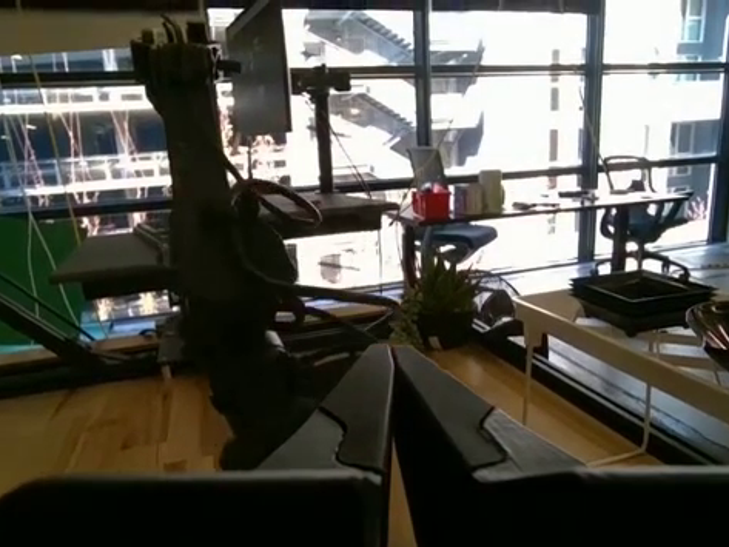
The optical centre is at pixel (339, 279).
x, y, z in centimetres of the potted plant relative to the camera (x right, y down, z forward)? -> [11.7, 6.4, 67.3]
